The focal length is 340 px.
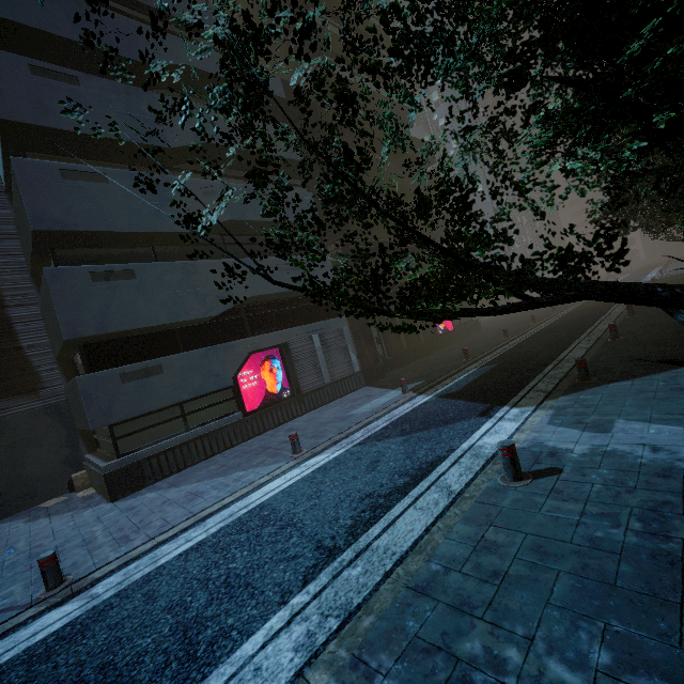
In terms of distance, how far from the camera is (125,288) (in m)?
10.2

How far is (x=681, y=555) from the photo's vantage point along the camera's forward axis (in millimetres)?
3051

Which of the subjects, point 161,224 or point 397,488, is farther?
point 161,224

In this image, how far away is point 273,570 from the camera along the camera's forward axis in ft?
14.8

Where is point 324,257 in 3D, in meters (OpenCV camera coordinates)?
(-0.09, -0.43, 1.74)

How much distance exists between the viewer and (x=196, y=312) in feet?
37.8

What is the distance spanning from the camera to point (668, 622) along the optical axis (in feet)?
8.32

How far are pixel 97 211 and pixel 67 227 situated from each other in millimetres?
966

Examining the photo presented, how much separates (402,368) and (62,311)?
14.7m

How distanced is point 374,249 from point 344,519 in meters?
18.4

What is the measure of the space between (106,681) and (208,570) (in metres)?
1.53

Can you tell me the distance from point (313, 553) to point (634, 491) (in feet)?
13.2

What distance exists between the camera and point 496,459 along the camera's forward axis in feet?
19.0

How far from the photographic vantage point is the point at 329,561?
437 centimetres

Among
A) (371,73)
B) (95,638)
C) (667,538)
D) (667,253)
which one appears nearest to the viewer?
(371,73)

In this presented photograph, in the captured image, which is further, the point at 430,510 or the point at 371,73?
the point at 430,510

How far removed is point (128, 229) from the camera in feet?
34.7

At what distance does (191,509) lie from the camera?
7.20 meters

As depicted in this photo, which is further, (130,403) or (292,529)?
(130,403)

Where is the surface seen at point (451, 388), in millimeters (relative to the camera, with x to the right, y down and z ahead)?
(3696, 1569, 11539)

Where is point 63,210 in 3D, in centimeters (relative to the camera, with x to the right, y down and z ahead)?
(-776, -368, 953)

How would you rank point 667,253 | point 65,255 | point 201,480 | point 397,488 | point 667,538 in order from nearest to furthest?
1. point 667,538
2. point 397,488
3. point 201,480
4. point 65,255
5. point 667,253

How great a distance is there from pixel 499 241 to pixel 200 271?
38.9 feet
